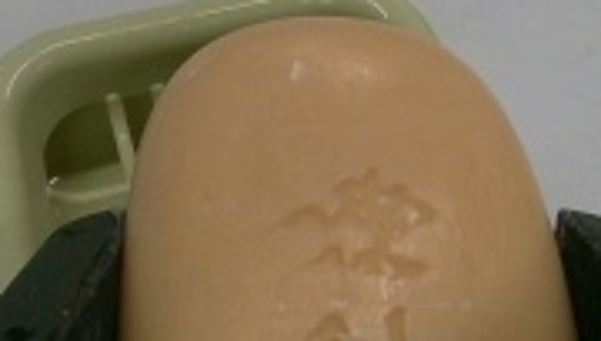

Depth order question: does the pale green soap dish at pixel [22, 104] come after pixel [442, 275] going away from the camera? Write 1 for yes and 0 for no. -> 1
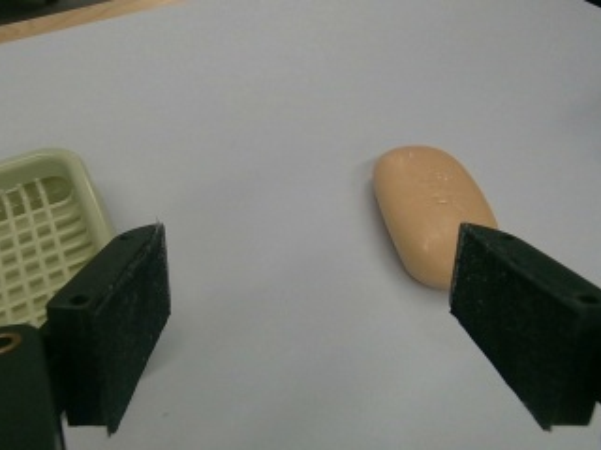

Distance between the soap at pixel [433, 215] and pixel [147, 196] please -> Approximately 15.7 cm
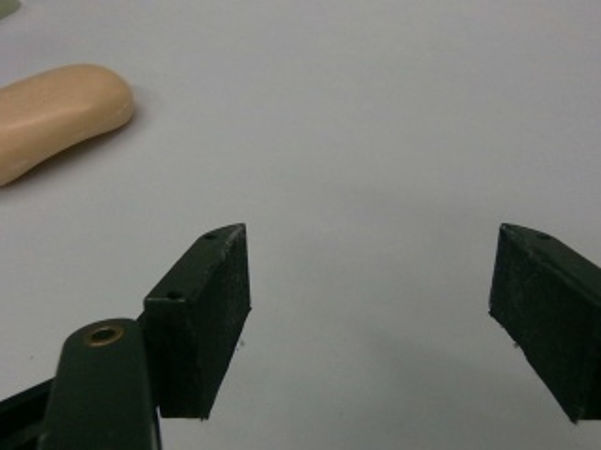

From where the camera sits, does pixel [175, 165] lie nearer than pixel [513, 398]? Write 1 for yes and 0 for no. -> 0
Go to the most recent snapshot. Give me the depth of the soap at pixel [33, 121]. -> Approximately 19.8 cm
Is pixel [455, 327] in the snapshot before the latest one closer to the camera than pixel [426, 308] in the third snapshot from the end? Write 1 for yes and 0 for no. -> 0
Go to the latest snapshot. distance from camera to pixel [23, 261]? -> Approximately 17.5 cm
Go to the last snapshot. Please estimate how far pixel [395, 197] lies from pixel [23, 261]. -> Approximately 15.6 cm
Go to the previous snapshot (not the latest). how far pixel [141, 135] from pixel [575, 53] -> Approximately 36.9 cm
